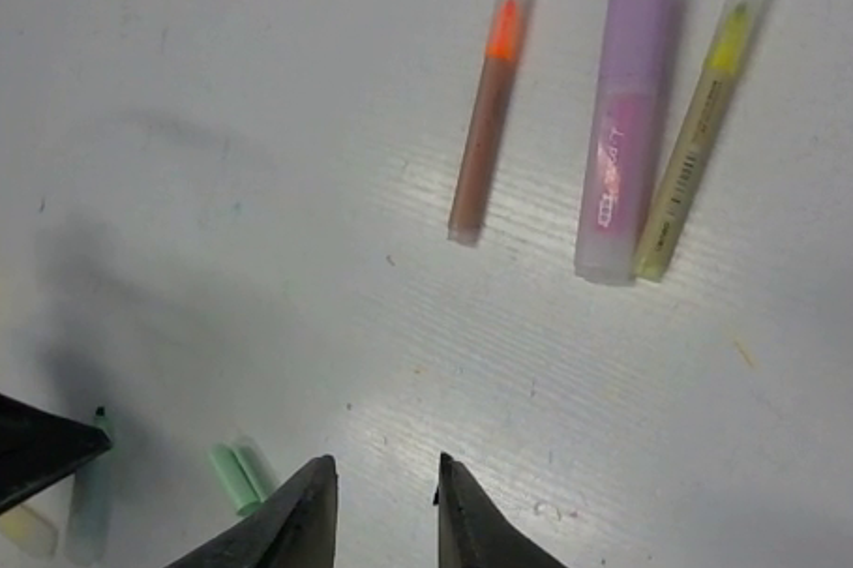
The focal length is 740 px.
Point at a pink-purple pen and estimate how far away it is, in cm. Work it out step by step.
Location: (617, 182)
Opposite edges: (593, 123), (655, 131)
Size in pixels = sqrt((655 - 593)^2 + (131 - 123)^2) = 63 px
True size: about 2.4 cm
Distance = focal length * true size / size in pixels = 740 * 2.4 / 63 = 28.2 cm
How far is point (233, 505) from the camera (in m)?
0.390
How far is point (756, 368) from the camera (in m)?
0.279
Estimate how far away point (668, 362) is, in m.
0.295
